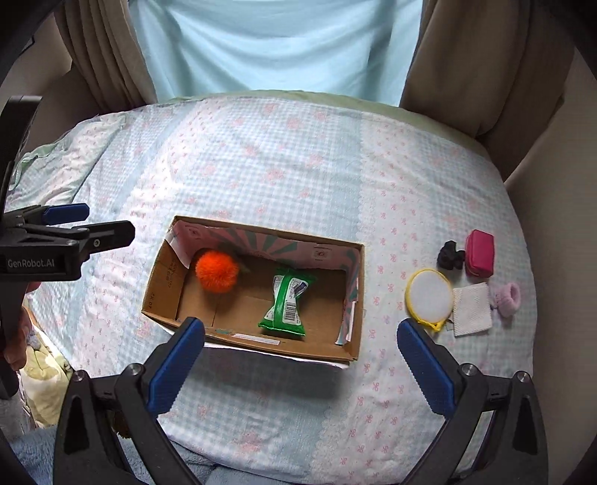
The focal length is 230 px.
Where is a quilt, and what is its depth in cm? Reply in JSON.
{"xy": [284, 168], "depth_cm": 51.5}
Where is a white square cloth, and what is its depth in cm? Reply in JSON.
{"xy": [472, 309], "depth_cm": 36.5}
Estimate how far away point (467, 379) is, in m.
0.058
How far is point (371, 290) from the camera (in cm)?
40.5
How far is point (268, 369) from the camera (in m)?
0.345
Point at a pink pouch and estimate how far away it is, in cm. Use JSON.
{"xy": [480, 253], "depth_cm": 37.9}
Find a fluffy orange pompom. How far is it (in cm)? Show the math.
Location: (217, 276)
Opposite edges: (210, 292), (222, 251)
Size in pixels = sqrt((222 - 210)^2 + (292 - 251)^2) = 43 px
Actual size ≈ 7.1 cm
Depth = focal length * actual size / size in pixels = 230 * 7.1 / 43 = 38.0 cm
